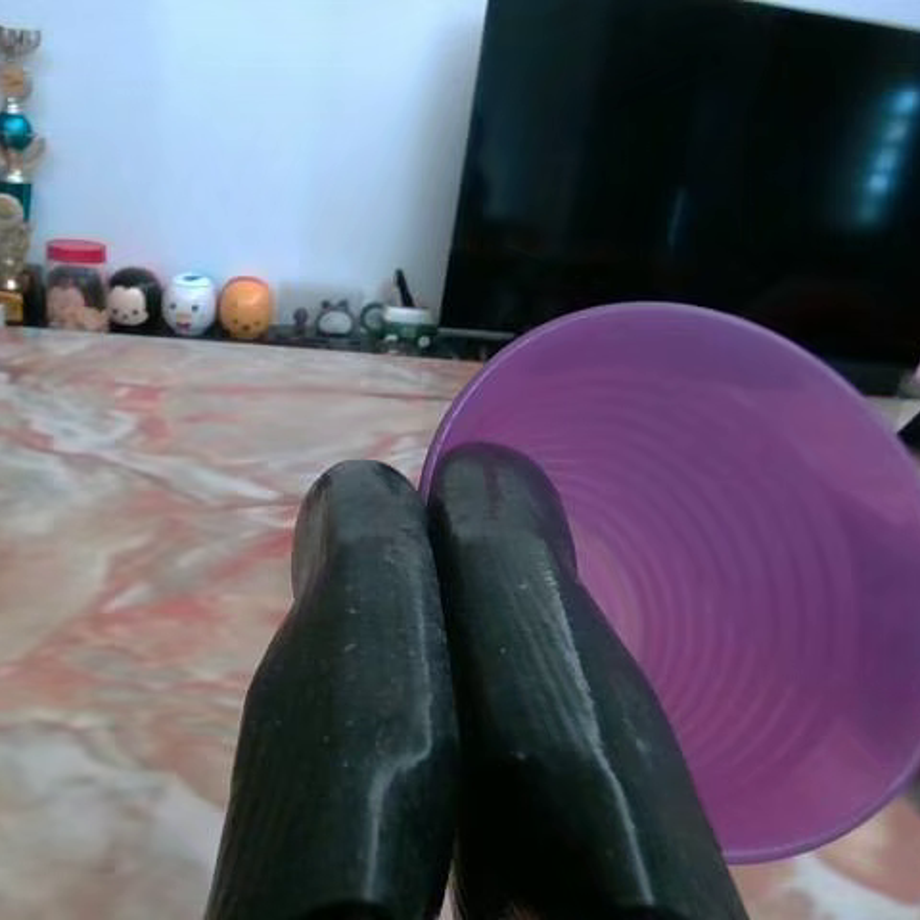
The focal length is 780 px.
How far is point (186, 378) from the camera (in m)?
0.725
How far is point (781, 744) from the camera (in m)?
0.115
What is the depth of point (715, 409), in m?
0.128
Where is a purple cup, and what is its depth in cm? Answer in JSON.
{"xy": [763, 541], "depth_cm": 13.1}
